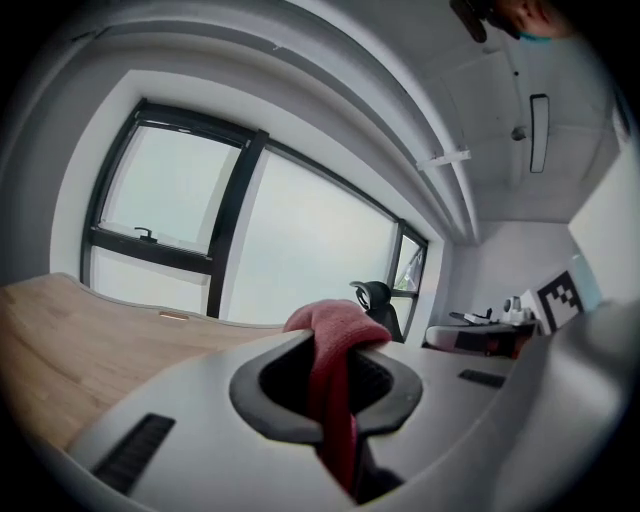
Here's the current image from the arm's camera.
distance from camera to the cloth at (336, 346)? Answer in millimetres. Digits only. 76
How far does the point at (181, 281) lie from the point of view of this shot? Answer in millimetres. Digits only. 715
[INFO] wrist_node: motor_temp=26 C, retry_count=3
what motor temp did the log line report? The log line reported a motor temp of 26 C.
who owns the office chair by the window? Can't tell from the photo.
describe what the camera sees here A fisheye view of a room with big dark-framed windows, a wooden tabletop, an office chair, and a gripper holding a reddish-pink fuzzy cloth, with part of a person's face at the top edge.
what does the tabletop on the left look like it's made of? It looks like light-coloured wood.
